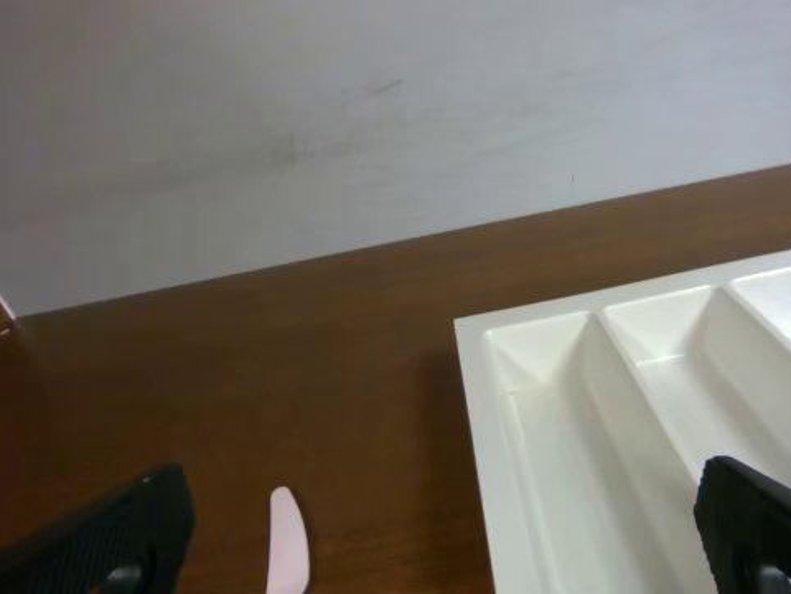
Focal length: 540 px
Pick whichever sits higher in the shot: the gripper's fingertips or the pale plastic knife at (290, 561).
the gripper's fingertips
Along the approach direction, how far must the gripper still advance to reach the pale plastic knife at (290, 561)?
12.0 cm
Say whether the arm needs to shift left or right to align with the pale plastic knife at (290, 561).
left
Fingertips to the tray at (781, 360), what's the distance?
25.9 cm
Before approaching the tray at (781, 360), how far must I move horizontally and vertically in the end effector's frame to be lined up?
right: 17.8 cm, then down: 8.2 cm
